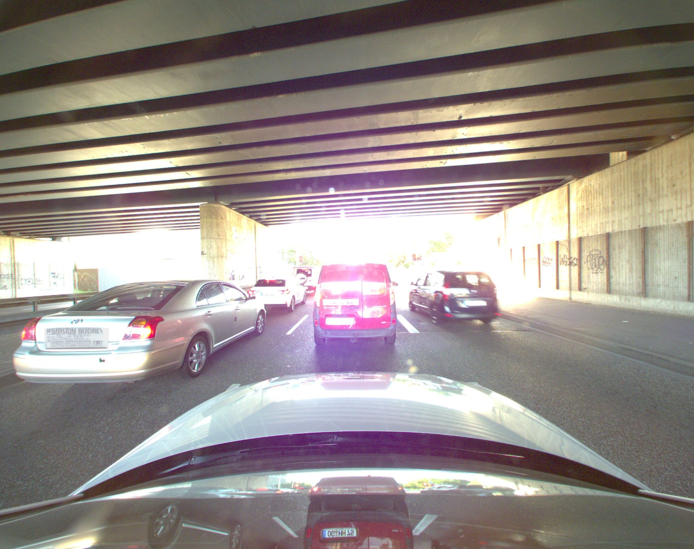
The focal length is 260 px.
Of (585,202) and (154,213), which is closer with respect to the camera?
(585,202)

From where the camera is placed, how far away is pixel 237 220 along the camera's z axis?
46.9 feet

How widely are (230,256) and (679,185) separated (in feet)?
53.2

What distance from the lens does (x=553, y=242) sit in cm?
1109

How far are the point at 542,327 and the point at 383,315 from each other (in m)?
4.61

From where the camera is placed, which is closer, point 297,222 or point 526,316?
point 526,316

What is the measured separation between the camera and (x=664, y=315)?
21.8ft

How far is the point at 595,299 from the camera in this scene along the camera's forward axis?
30.2 ft

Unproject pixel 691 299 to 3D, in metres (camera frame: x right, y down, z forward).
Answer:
(8.55, 0.64, 6.54)

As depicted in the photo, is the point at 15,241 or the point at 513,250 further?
the point at 15,241

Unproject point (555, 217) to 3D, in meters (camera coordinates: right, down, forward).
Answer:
(8.56, -2.29, 10.91)

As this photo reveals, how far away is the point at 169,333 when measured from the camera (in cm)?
337

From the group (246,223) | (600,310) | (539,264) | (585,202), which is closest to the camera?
(600,310)

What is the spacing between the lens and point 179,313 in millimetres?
3563

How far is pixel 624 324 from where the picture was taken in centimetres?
610

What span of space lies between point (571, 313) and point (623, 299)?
220 centimetres

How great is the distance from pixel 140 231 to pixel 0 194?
1021 cm

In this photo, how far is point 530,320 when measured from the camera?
7.19m

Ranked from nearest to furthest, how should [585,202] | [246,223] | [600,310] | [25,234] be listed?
1. [600,310]
2. [585,202]
3. [246,223]
4. [25,234]

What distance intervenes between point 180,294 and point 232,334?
1457 millimetres

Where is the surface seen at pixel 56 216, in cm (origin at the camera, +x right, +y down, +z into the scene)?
(-1812, -338, 1595)

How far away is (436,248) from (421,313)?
63.5m

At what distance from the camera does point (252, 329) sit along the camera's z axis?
6137 millimetres
